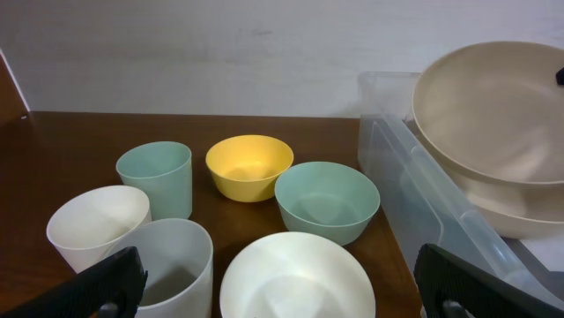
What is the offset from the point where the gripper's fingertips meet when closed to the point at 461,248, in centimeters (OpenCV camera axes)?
(12.3, 2.7, 9.9)

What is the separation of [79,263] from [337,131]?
460mm

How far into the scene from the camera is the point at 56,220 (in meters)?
0.246

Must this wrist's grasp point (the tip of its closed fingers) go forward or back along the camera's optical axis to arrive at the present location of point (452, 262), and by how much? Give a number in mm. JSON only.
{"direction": "back", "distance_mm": 18}

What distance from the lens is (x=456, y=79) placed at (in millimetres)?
356

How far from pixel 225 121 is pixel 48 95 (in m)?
0.391

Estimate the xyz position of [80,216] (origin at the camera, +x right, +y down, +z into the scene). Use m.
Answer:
(-0.193, 0.054, 0.269)

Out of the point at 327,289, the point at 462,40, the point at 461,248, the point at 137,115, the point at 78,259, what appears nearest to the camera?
the point at 461,248

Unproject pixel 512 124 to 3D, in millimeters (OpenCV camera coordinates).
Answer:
(279, -42, 345)

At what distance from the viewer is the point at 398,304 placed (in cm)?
26.5

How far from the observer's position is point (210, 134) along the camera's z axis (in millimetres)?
550

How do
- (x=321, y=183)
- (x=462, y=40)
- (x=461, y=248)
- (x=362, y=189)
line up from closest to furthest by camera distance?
1. (x=461, y=248)
2. (x=362, y=189)
3. (x=321, y=183)
4. (x=462, y=40)

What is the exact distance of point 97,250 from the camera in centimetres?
21.7

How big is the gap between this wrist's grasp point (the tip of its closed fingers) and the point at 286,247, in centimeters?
18.0

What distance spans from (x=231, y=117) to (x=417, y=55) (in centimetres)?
39.6

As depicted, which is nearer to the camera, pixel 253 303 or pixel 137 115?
pixel 253 303

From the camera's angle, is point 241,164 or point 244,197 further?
point 241,164

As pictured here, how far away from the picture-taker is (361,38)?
1.779 feet

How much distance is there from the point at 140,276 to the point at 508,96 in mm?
424

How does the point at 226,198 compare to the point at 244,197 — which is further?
the point at 226,198

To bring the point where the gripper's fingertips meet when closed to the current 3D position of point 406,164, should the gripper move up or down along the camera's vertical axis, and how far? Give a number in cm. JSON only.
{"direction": "up", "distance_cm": 2.9}

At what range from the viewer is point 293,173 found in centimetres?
36.2

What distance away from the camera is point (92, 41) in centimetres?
55.6

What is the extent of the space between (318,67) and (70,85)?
526 mm

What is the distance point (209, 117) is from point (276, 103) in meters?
0.148

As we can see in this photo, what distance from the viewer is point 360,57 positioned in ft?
1.841

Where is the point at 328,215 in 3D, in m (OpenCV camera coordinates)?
(0.057, 0.071, 0.364)
